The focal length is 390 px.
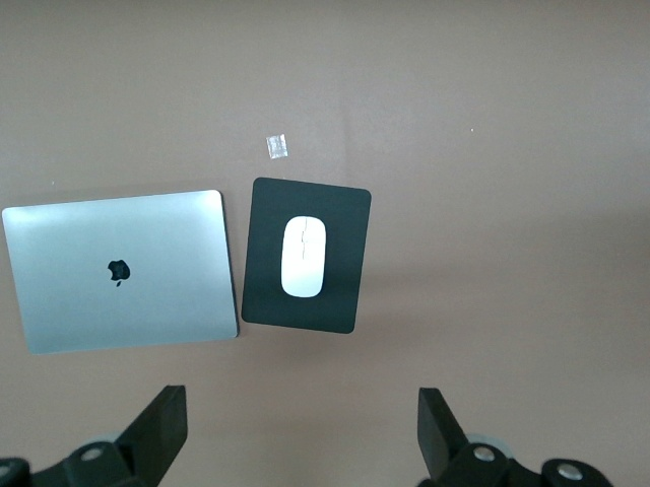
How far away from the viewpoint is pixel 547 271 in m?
0.554

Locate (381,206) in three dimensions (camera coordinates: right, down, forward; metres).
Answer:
(0.073, -0.057, 0.542)

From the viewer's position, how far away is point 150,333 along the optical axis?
1.835ft

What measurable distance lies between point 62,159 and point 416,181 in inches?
19.12

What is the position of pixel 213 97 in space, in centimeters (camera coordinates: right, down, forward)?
(-15.2, -20.0, 52.2)

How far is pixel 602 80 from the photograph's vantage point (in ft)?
1.696

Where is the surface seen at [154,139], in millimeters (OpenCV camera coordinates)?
(-235, -147, 530)

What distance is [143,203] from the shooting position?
53.3cm

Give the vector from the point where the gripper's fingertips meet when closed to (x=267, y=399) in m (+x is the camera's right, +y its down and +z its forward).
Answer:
(-0.079, 0.162, 0.417)

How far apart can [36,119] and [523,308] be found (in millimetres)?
724

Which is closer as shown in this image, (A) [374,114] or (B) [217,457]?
(A) [374,114]

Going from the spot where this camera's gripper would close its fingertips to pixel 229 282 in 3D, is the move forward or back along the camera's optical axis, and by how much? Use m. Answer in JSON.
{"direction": "forward", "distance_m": 0.384}

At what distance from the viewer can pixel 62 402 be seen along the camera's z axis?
58.3 cm

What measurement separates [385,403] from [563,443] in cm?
27.9

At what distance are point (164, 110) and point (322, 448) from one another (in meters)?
0.537

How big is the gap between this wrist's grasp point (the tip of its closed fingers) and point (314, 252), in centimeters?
38.9

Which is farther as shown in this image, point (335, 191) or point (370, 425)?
point (370, 425)

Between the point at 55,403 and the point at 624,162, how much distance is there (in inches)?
34.84

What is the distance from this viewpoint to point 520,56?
0.513m

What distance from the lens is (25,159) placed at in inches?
21.03

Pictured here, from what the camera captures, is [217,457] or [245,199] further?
[217,457]

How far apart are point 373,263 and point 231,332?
0.224 meters

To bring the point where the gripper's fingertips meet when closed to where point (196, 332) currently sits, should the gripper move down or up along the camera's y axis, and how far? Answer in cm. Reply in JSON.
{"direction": "down", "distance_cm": 5.8}

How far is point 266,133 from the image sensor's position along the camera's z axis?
52.9 centimetres

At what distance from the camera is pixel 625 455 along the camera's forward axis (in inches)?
23.30
